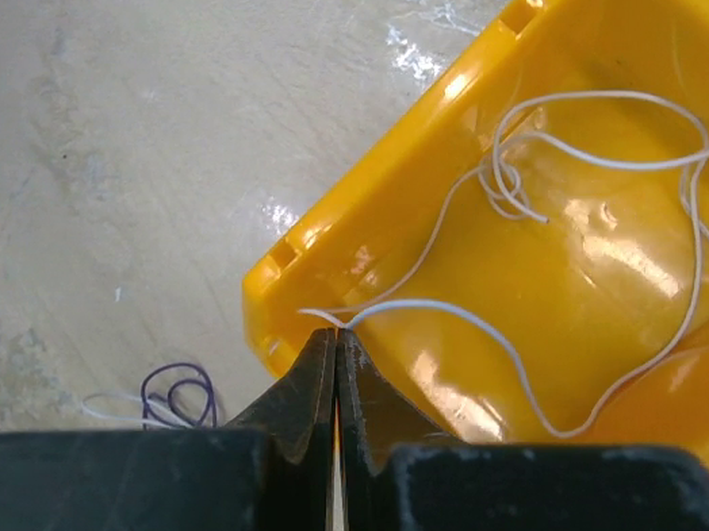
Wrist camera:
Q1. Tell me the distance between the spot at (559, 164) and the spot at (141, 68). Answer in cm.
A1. about 20.4cm

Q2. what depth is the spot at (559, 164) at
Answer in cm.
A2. about 20.3cm

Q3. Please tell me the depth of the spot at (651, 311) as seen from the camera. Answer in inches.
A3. about 7.7in

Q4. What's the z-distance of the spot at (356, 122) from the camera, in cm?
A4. about 23.1cm

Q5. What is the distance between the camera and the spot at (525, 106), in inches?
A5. about 7.5in

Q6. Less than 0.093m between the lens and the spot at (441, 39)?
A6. no

